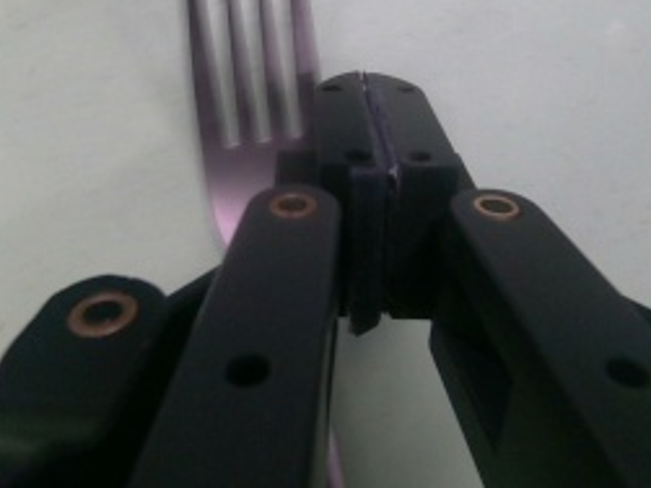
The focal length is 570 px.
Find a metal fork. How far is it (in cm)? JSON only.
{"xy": [245, 133], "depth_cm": 10.0}
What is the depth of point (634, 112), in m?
0.119
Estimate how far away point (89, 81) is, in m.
0.104
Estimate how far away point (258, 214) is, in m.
0.077
